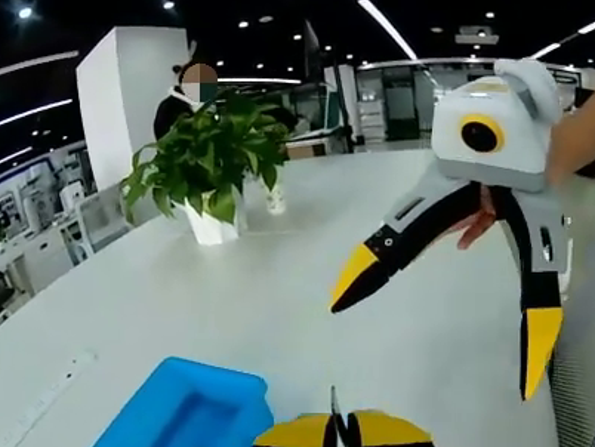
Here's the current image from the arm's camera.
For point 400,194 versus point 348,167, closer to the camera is point 400,194.
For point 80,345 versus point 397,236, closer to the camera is point 397,236.
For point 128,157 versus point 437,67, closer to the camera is point 128,157.
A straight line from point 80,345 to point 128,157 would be 292.8 centimeters long.
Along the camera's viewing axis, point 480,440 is 16.7 centimeters out.
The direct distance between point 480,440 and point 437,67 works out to 614.0 centimeters.
